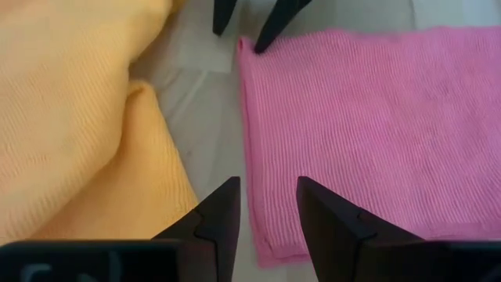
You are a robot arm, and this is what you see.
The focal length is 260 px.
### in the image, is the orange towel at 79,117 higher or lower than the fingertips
higher

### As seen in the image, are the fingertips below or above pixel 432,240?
above

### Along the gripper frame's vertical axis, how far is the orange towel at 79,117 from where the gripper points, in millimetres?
23 up

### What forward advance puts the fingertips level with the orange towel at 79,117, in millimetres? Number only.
26

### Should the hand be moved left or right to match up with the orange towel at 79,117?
left

